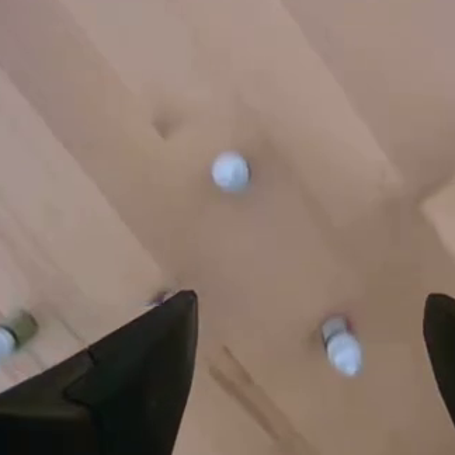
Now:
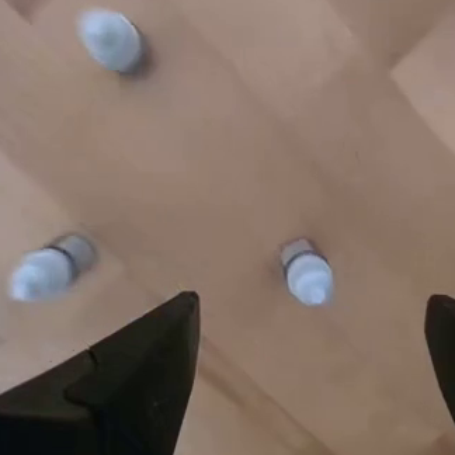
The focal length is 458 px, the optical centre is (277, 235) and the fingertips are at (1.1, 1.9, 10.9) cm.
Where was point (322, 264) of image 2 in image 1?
[354, 342]
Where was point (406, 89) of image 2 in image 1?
[432, 218]
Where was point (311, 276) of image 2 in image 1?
[346, 352]
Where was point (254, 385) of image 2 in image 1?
[288, 424]
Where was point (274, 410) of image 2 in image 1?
[300, 444]
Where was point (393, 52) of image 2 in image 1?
[424, 191]
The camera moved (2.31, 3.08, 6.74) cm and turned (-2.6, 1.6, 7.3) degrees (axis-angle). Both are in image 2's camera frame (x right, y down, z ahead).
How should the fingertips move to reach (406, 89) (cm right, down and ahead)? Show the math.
Match in image 1: (432, 218)
Lens distortion: small
Corrected for the turn = (432, 218) rotated by (2.6, -1.6, -7.3) degrees = (414, 179)
Disparity in y = 179 - 89 = 90 px
Pixels from centre = 179 - 235 = -56 px
Depth = (focal length * move down - pixels from centre * move ahead) / disparity = (458 * 3.08 - (-56) * 6.74) / 90 = (1410.64 - (-377.44)) / 90 = 1788.08 / 90 = 19.9 cm
Right of the camera = (x - centre x) * depth / focal length = (406 - 277) * 19.9 / 458 = 5.6 cm
Down from the camera = (y - centre y) * depth / focal length = (89 - 235) * 19.9 / 458 = -6.3 cm
Offset = (right, down, depth) - fingertips = (5.6, -6.3, 19.9) - (1.1, 1.9, 10.9) = (4.5, -8.2, 9.0) cm
If I closed now, would that point be between the fingertips? no
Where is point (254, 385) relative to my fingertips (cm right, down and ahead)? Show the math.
Match in image 1: (288, 424)
Lens distortion: small
Corrected for the turn = (288, 424) rotated by (2.6, -1.6, -7.3) degrees = (297, 398)
Disparity in x = 297 - 254 = 43 px
Pixels from centre = 297 - 277 = 20 px
Depth = (focal length * move right - pixels from centre * move ahead) / disparity = (458 * 2.31 - 20 * 6.74) / 43 = (1057.98 - 134.8) / 43 = 923.18 / 43 = 21.5 cm
Right of the camera = (x - centre x) * depth / focal length = (254 - 277) * 21.5 / 458 = -1.1 cm
Down from the camera = (y - centre y) * depth / focal length = (385 - 235) * 21.5 / 458 = 7.0 cm
Offset = (right, down, depth) - fingertips = (-1.1, 7.0, 21.5) - (1.1, 1.9, 10.9) = (-2.2, 5.1, 10.6) cm
If I closed now, would that point be between the fingertips? no
